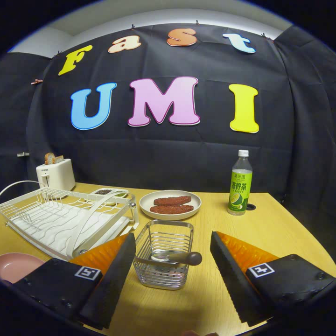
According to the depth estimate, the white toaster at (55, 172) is 50.5 centimetres from the camera.
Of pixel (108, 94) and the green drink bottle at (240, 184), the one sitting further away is pixel (108, 94).
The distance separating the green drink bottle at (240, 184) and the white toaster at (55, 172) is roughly 67.1 centimetres.
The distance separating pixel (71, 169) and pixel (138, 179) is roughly 36.2 centimetres.
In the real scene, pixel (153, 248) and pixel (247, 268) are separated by 20.6 centimetres, point to point.
